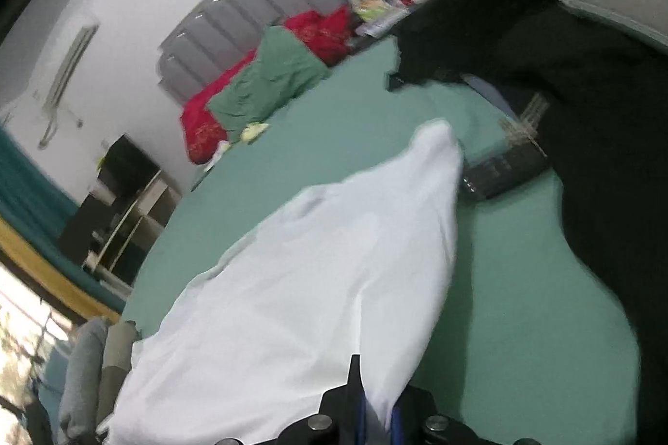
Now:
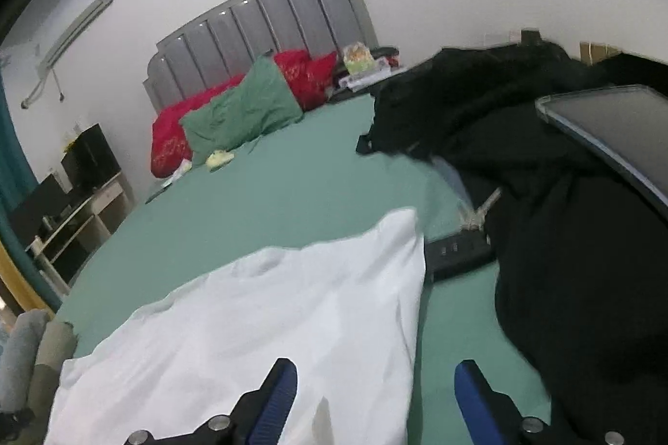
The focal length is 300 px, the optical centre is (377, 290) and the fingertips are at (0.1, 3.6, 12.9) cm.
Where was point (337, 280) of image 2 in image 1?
[379, 202]
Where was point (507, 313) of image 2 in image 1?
[575, 228]
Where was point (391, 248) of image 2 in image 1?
[428, 159]
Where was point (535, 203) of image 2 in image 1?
[583, 99]
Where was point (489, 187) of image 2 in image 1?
[528, 93]
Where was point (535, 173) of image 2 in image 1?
[576, 68]
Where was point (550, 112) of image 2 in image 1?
[576, 2]
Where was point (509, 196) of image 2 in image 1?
[551, 98]
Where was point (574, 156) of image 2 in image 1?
[612, 42]
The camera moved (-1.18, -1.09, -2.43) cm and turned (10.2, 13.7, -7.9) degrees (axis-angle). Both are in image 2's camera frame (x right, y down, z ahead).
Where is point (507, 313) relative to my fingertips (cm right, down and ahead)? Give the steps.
Same point in image 1: (575, 228)
Lens distortion: too large to triangulate
Estimated depth: about 16.9 cm
Right of the camera: about 7.9 cm
Down from the camera: about 1.4 cm
Offset = (right, down, depth) - fingertips = (7.9, 1.4, 16.9) - (0.1, 3.6, 12.9) = (7.8, -2.2, 4.0) cm
Between the fingers? no
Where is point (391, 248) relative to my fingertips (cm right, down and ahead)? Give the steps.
Same point in image 1: (428, 159)
Lens distortion: too large to triangulate
Estimated depth: about 23.9 cm
Right of the camera = (x - centre x) * depth / focal length = (391 - 377) * 23.9 / 300 = 1.1 cm
Down from the camera = (y - centre y) * depth / focal length = (248 - 290) * 23.9 / 300 = -3.3 cm
Offset = (right, down, depth) - fingertips = (1.1, -3.3, 23.9) - (0.1, 3.6, 12.9) = (1.0, -6.9, 11.0) cm
Between the fingers? no
